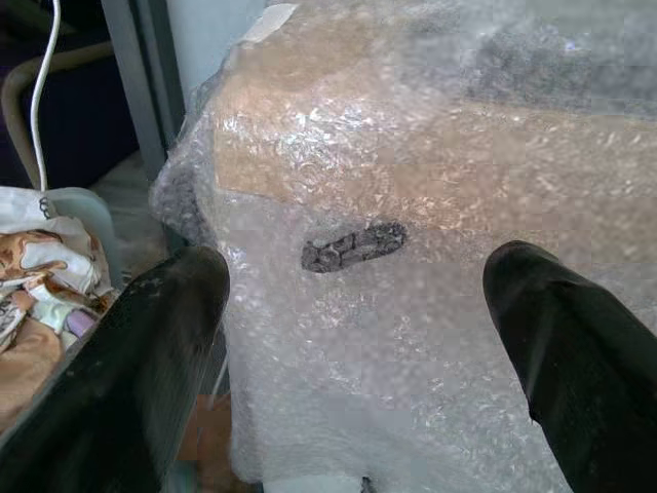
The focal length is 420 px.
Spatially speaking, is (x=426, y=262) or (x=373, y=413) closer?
(x=426, y=262)

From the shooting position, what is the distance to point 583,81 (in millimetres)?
178

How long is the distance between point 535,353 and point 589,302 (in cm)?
1.5

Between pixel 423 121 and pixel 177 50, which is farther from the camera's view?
pixel 177 50

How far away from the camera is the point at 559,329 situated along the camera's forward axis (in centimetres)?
7.1

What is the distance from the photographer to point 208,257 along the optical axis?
0.095 metres

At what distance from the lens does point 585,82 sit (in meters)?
0.178

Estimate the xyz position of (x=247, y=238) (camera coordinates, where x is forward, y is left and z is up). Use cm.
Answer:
(24.0, 4.9, 0.4)

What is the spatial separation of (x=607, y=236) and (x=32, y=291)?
457mm

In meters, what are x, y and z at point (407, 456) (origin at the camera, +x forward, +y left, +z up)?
(0.288, -0.050, -0.145)

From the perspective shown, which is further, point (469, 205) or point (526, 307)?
point (469, 205)

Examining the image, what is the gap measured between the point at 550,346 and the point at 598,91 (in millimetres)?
150

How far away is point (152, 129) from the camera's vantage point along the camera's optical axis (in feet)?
2.568

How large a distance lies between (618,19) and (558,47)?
0.089 feet

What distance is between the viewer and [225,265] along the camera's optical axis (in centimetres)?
10.6

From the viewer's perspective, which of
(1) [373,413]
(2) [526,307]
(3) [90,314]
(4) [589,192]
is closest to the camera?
(2) [526,307]

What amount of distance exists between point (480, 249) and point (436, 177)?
0.042 metres

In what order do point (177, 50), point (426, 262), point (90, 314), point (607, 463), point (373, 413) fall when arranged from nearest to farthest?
point (607, 463) → point (426, 262) → point (373, 413) → point (90, 314) → point (177, 50)

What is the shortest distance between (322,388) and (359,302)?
0.078 metres

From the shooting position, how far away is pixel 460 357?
0.238m

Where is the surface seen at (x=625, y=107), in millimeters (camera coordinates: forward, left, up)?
(175, -121, 57)

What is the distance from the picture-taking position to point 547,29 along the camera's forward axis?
0.595ft

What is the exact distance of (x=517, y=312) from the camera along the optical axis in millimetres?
86
